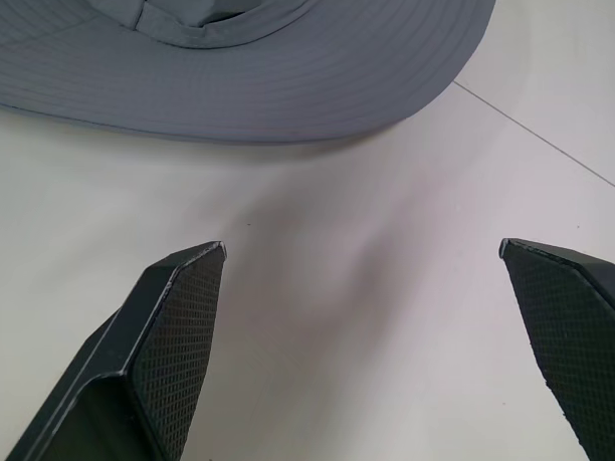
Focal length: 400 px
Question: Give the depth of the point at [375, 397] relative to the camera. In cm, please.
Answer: 16.1 centimetres

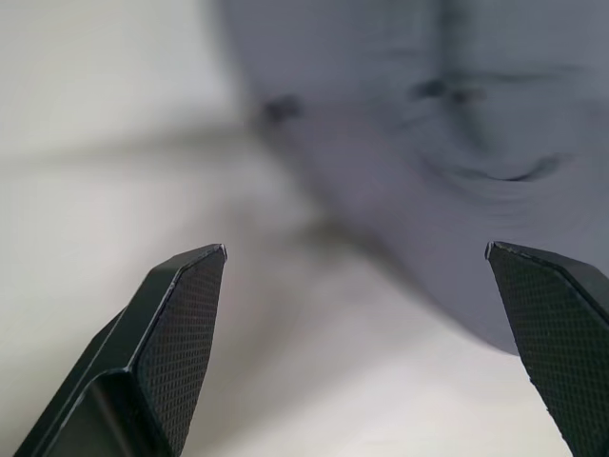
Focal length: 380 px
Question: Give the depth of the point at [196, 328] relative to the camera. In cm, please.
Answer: 7.9 centimetres

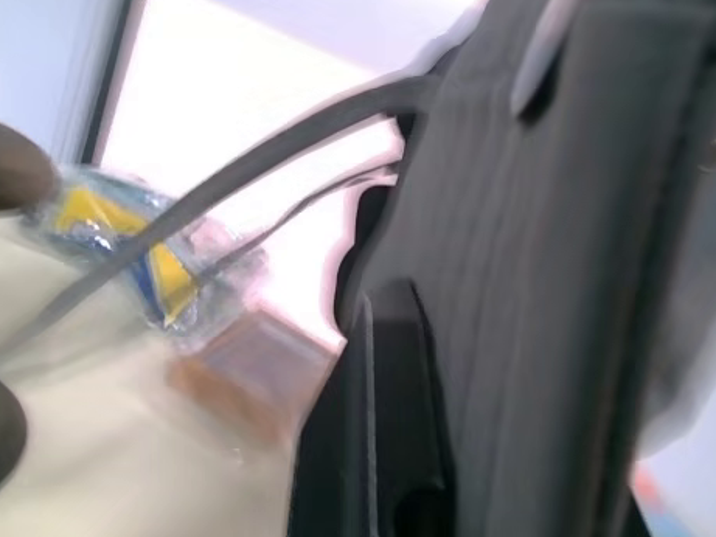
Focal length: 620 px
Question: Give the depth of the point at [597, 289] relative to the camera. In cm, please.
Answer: 6.4 centimetres

